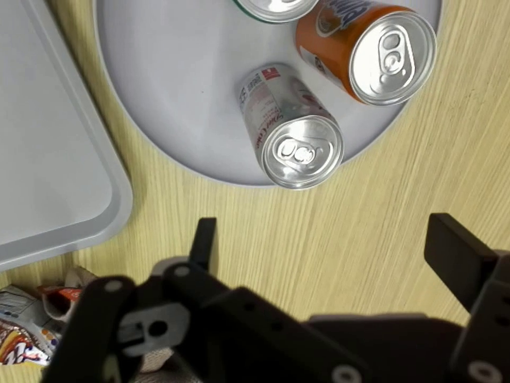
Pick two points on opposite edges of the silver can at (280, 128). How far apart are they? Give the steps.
Real span ≈ 5.1 cm
Edge pixels: (251, 140), (327, 111)
Apparent span = sqrt((327 - 251)^2 + (140 - 111)^2) = 81 px
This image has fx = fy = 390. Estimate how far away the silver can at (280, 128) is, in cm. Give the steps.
Distance from the camera = focal length * real span / apparent span = 390 * 5.1 / 81 = 24.6 cm
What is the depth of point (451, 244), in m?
0.139
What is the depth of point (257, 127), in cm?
25.3
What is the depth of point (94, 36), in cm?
29.1
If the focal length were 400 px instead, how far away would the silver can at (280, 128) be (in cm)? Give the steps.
Distance from the camera = focal length * real span / apparent span = 400 * 5.1 / 81 = 25.2 cm
